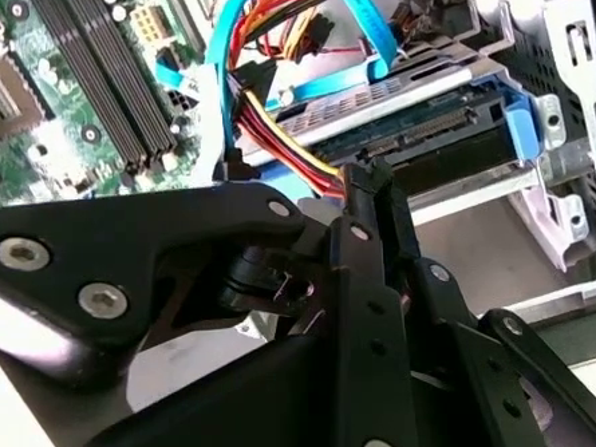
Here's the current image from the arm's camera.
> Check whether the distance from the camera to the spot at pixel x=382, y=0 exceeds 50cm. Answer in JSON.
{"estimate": false}
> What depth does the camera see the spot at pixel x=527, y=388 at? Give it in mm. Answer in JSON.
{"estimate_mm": 105}
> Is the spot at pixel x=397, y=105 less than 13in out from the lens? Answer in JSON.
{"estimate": true}
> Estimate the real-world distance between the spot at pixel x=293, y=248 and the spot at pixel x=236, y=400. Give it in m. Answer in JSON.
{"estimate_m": 0.045}
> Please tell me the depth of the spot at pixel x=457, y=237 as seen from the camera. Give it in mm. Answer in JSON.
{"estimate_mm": 283}
